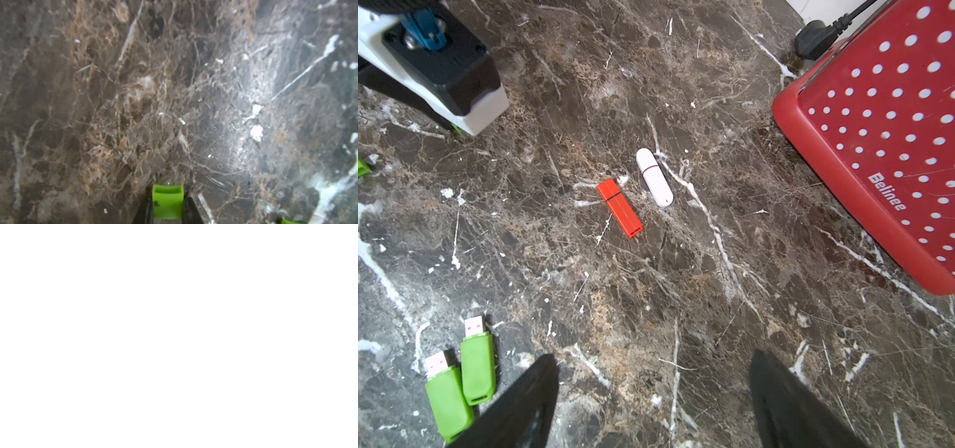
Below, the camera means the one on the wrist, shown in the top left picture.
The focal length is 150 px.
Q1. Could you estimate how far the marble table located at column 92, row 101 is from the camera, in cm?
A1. 8.4 cm

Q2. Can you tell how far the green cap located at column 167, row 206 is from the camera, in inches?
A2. 3.4 in

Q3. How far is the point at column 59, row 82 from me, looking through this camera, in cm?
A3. 8.1 cm

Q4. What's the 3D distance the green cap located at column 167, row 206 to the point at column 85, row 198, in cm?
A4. 5.3 cm

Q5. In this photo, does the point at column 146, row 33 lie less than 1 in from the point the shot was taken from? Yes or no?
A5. no

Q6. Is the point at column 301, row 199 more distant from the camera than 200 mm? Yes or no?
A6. no

